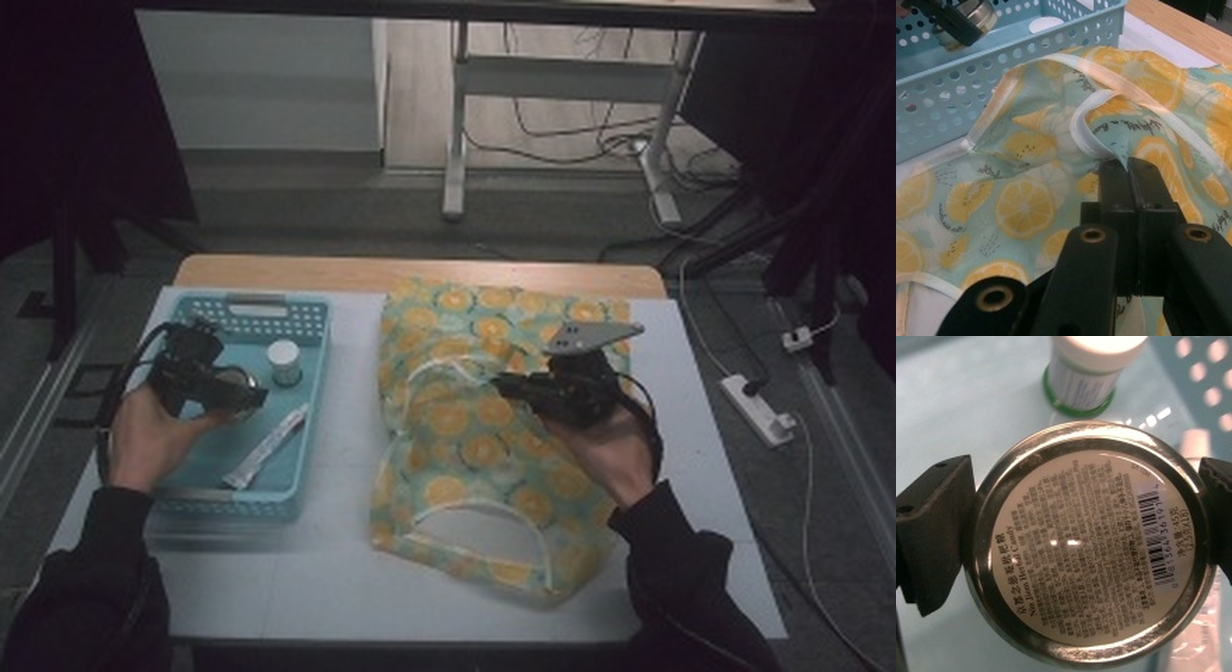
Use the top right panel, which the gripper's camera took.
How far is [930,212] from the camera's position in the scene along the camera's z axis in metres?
0.226

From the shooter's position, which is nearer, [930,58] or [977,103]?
[977,103]

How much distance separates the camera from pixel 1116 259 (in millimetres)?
64

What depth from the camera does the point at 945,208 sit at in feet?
0.731

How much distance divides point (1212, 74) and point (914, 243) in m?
0.341

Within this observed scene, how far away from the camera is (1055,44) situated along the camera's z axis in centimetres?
31.1

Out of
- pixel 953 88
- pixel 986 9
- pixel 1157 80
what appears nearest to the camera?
pixel 1157 80

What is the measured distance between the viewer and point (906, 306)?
0.228 m

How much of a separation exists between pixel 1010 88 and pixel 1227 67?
296 millimetres

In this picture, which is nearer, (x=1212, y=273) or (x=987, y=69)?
(x=1212, y=273)

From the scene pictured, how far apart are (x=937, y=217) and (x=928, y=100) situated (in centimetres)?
11.7

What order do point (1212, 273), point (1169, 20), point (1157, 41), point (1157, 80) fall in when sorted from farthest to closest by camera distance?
point (1169, 20) → point (1157, 41) → point (1157, 80) → point (1212, 273)

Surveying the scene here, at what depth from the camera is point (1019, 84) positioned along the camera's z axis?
0.182 meters

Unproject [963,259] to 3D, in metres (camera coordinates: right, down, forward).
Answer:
(-0.071, 0.064, 0.230)

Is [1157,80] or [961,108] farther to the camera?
[961,108]

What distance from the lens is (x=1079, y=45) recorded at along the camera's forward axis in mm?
330

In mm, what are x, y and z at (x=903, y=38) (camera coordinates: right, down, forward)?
(-209, -171, 434)

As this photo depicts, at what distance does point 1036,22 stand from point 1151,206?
0.460 meters

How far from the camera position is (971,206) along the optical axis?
0.716ft

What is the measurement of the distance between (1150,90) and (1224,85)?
21.1 cm

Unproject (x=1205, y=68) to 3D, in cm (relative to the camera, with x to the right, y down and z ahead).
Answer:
(17.2, -12.2, 36.5)

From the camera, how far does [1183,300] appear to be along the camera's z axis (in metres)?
0.067

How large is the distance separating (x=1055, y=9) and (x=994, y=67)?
21.7 centimetres
